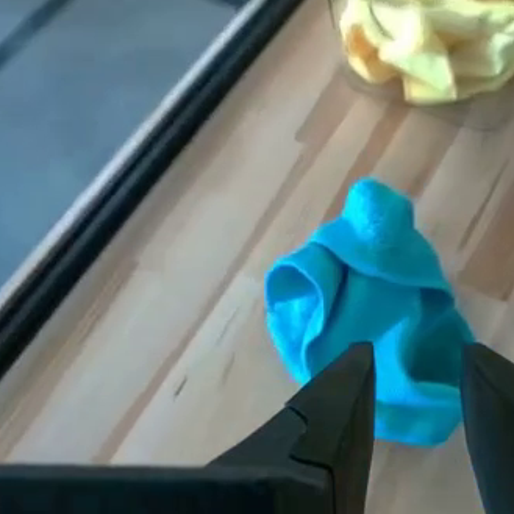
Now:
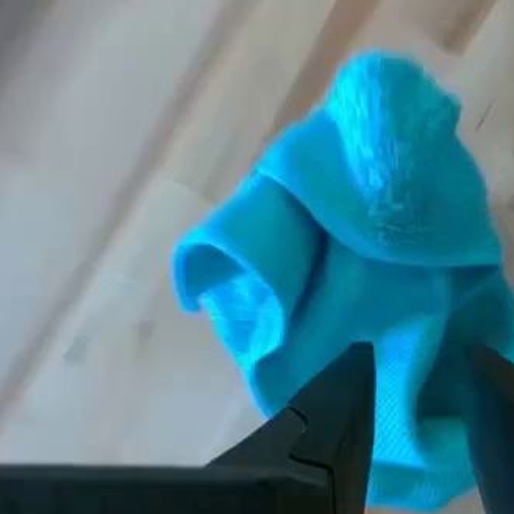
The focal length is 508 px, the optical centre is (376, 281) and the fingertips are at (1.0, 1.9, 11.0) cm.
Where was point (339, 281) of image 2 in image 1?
[355, 292]
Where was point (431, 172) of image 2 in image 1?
[401, 237]
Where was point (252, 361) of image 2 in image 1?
[306, 342]
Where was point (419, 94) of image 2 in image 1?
[389, 195]
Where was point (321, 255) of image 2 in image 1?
[344, 280]
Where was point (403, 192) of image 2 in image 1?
[385, 239]
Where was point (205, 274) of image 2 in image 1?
[281, 287]
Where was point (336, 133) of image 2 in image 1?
[348, 222]
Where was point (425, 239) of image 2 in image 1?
[401, 267]
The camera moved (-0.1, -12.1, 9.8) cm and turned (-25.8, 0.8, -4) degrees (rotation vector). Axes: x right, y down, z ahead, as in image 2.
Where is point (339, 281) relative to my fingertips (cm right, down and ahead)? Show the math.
Match in image 1: (355, 292)
Lens distortion: small
Corrected for the turn = (355, 292) rotated by (25.8, -0.8, 4) degrees = (353, 47)
Disparity in y = 47 - 281 = -234 px
Pixels from centre = 47 - 281 = -234 px
Depth = (focal length * move down - pixels from centre * move ahead) / disparity = (508 * (-12.1) - (-234) * 9.8) / (-234) = (-6146.8 - (-2293.2)) / (-234) = -3853.6 / (-234) = 16.5 cm
Right of the camera = (x - centre x) * depth / focal length = (339 - 376) * 16.5 / 508 = -1.2 cm
Down from the camera = (y - centre y) * depth / focal length = (281 - 281) * 16.5 / 508 = 0.0 cm
From the fingertips = (right, down, depth) - fingertips = (-1.2, 0.0, 16.5) - (1.0, 1.9, 11.0) = (-2.2, -1.9, 5.5) cm
Between the fingers? no
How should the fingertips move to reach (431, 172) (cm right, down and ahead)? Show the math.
Match in image 1: (401, 237)
Lens distortion: small
Corrected for the turn = (401, 237) rotated by (25.8, -0.8, 4) degrees = (410, -19)
Disparity in y = -19 - 172 = -191 px
Pixels from centre = -19 - 281 = -300 px
Depth = (focal length * move down - pixels from centre * move ahead) / disparity = (508 * (-12.1) - (-300) * 9.8) / (-191) = (-6146.8 - (-2940)) / (-191) = -3206.8 / (-191) = 16.8 cm
Right of the camera = (x - centre x) * depth / focal length = (431 - 376) * 16.8 / 508 = 1.8 cm
Down from the camera = (y - centre y) * depth / focal length = (172 - 281) * 16.8 / 508 = -3.6 cm
From the fingertips = (right, down, depth) - fingertips = (1.8, -3.6, 16.8) - (1.0, 1.9, 11.0) = (0.8, -5.5, 5.8) cm
Between the fingers? no
